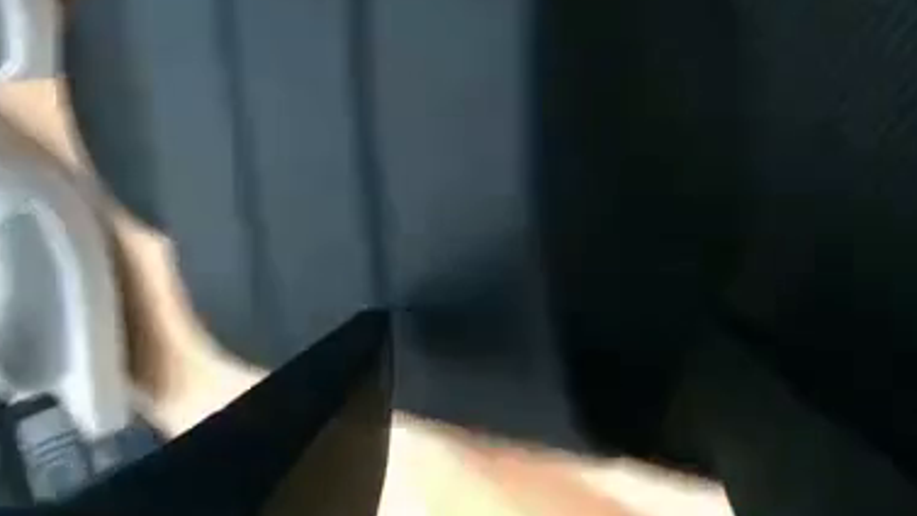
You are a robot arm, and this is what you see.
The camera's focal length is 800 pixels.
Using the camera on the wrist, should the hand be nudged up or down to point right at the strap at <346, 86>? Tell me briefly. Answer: Go up.
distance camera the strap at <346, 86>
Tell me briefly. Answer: Approximately 4.0 in.
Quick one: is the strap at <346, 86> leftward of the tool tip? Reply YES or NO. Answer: YES.
